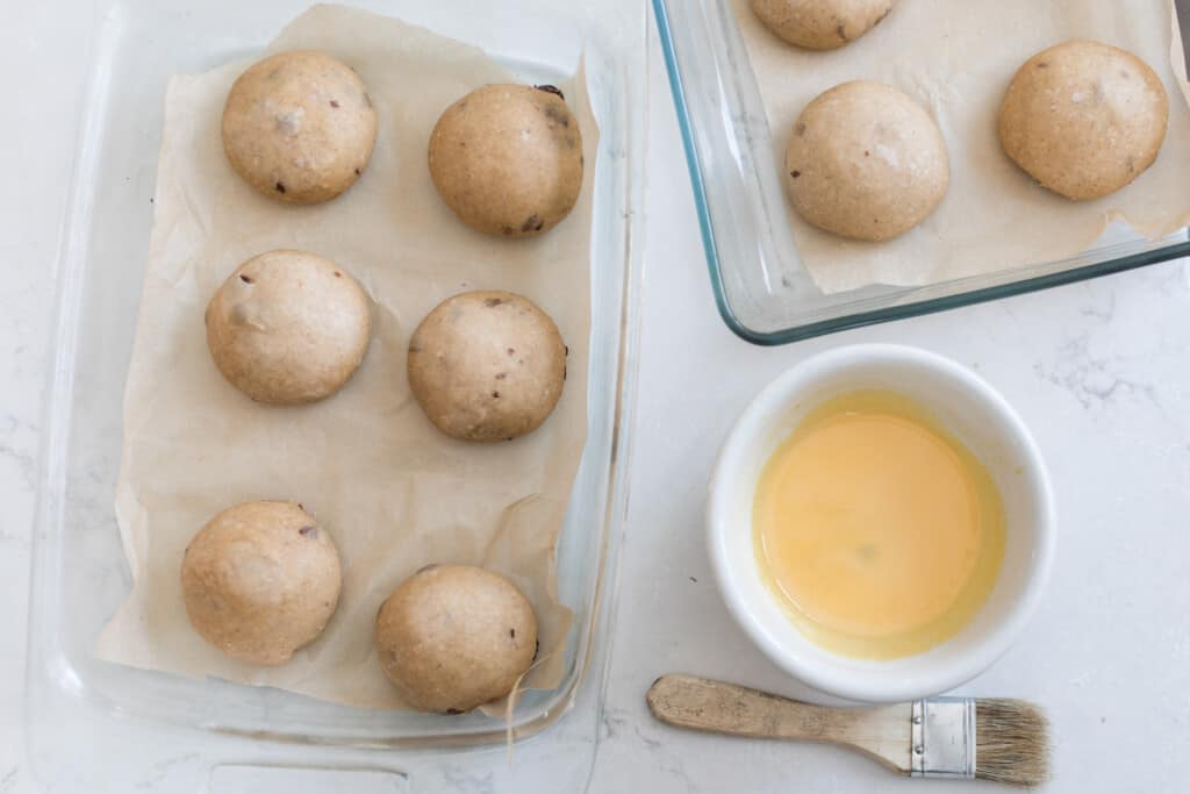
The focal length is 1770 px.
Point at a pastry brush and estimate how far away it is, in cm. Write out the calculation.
Position in the image: (874, 729)
Endpoints: (645, 696), (1048, 750)
Size in pixels = √((1048 − 645)² + (750 − 696)²) = 407 px
Actual size ≈ 15.4 cm
Distance from the camera = focal length × actual size ÷ size in pixels = 1770 × 15.4 ÷ 407 = 67.0 cm
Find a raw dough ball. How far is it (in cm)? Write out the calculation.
Position in the image: (1084, 117)
Endpoints: (999, 128), (1169, 108)
Size in pixels = √((1169 − 999)² + (128 − 108)²) = 171 px
Actual size ≈ 6.4 cm
Distance from the camera = focal length × actual size ÷ size in pixels = 1770 × 6.4 ÷ 171 = 66.2 cm
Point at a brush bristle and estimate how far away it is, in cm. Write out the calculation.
Position in the image: (1011, 742)
Endpoints: (993, 698), (1030, 785)
Size in pixels = √((1030 − 993)² + (785 − 698)²) = 95 px
Actual size ≈ 3.6 cm
Distance from the camera = focal length × actual size ÷ size in pixels = 1770 × 3.6 ÷ 95 = 67.1 cm
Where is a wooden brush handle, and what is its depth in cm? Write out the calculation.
Position in the image: (781, 717)
Endpoints: (645, 696), (909, 737)
Size in pixels = √((909 − 645)² + (737 − 696)²) = 267 px
Actual size ≈ 10.2 cm
Distance from the camera = focal length × actual size ÷ size in pixels = 1770 × 10.2 ÷ 267 = 67.6 cm
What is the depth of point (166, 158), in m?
0.690
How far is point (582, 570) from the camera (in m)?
0.674
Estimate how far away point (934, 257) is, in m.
0.680
